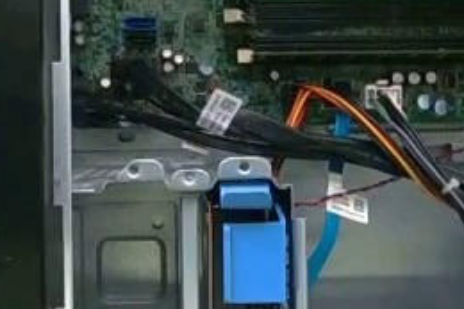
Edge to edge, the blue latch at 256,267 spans 21 mm.
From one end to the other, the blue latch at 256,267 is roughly 40 mm.
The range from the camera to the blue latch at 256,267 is 232 mm.
